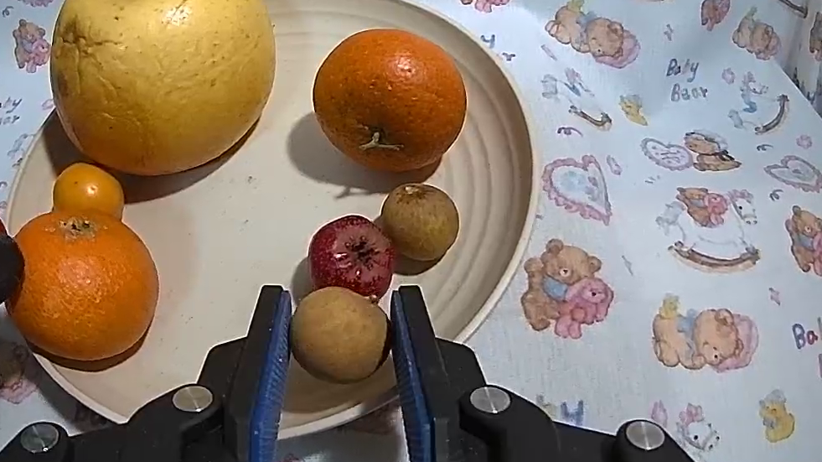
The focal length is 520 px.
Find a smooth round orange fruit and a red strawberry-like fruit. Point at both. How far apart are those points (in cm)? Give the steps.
Smooth round orange fruit: pixel (390, 96), depth ≈ 15.3 cm
Red strawberry-like fruit: pixel (352, 255), depth ≈ 14.2 cm
Difference across the image ≈ 4.7 cm
Depth difference = 15.3 - 14.2 = 1.1 cm
Distance = sqrt(difference across the image^2 + depth difference^2) = sqrt(4.7^2 + 1.1^2) = 4.8 cm
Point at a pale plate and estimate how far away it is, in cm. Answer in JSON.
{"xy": [226, 229], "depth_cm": 17.8}
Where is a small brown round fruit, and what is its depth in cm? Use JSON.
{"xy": [338, 330], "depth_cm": 10.6}
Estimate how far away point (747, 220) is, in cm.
16.2
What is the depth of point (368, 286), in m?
0.14
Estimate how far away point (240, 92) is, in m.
0.17
